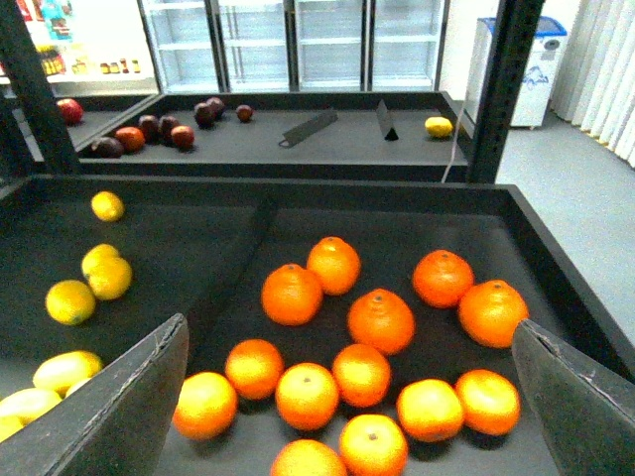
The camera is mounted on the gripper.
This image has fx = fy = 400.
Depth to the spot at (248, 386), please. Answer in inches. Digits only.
19.6

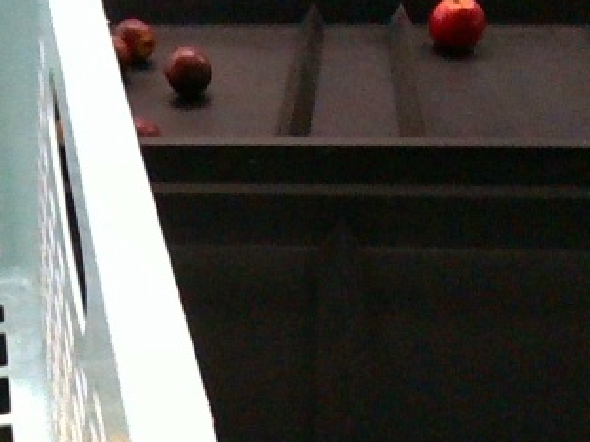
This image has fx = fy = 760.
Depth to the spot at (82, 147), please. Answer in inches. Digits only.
8.2

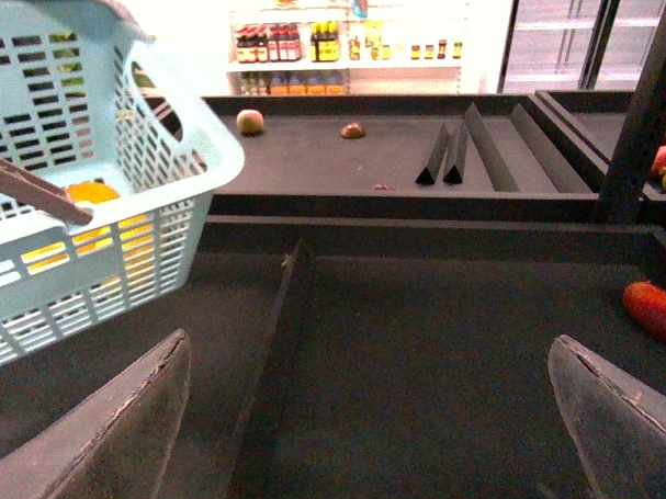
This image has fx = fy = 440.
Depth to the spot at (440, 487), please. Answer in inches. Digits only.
18.4

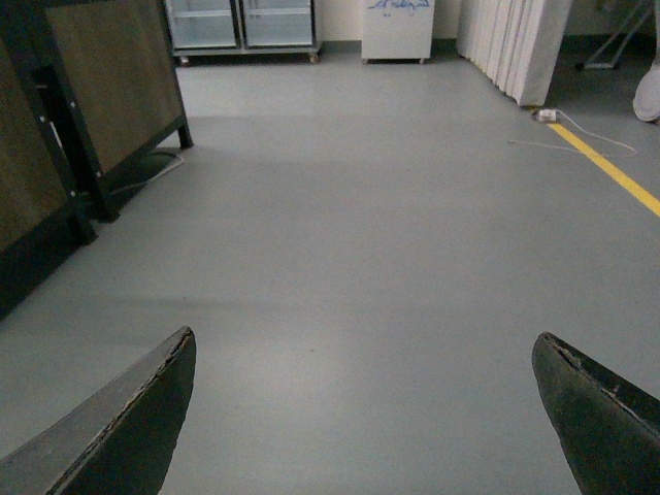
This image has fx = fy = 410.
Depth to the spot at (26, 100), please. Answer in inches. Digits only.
38.2

